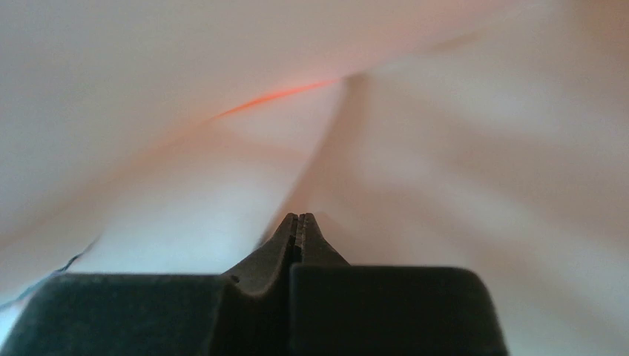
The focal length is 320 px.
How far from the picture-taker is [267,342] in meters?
0.055

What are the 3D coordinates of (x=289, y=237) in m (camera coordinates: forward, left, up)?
(0.109, 0.009, -0.019)

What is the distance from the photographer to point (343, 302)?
32 millimetres

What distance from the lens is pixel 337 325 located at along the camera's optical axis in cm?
3.0

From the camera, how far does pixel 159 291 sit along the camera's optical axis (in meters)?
0.032

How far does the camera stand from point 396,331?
1.17 inches

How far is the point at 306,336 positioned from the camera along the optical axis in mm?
30

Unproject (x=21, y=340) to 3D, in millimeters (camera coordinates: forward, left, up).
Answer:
(29, 27, -15)

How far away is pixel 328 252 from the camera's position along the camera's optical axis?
95 mm

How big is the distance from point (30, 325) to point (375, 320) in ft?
0.107

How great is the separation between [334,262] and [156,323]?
2.39 inches

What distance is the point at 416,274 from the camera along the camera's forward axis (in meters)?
0.034

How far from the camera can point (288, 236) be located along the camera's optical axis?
11.0 cm

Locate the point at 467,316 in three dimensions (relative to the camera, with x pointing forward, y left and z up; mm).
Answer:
(31, -15, -13)
